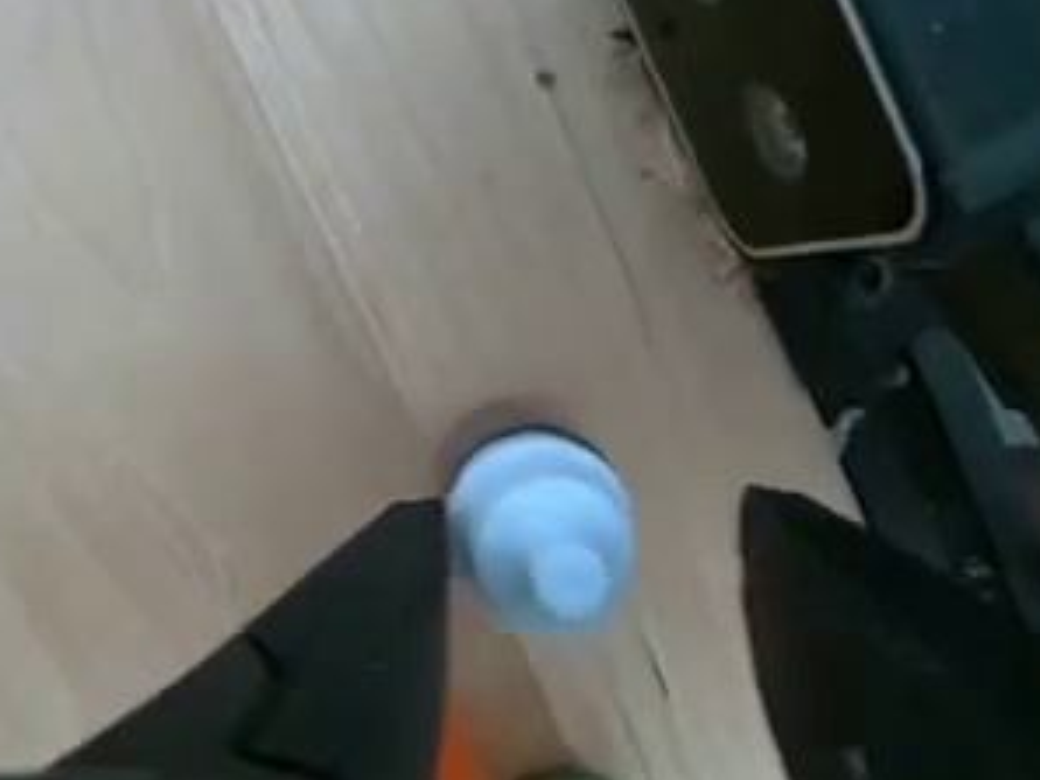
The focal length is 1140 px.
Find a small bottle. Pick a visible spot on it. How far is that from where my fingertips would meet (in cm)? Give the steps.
Where the fingertips would meet: pixel (586, 521), depth ≈ 11.0 cm
Small bottle: pixel (537, 491), depth ≈ 10.2 cm
Ahead = object depth − fingertip depth = 10.2 − 11.0 = -0.8 cm
Right of the fingertips ≈ -0.5 cm
Down from the fingertips ≈ -0.4 cm
Straight-line distance = √(ahead² + right² + down²) = √((-0.8)² + (-0.5)² + (-0.4)²) = 1.0 cm
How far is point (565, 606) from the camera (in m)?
0.099
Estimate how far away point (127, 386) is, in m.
0.133
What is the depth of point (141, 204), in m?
0.132
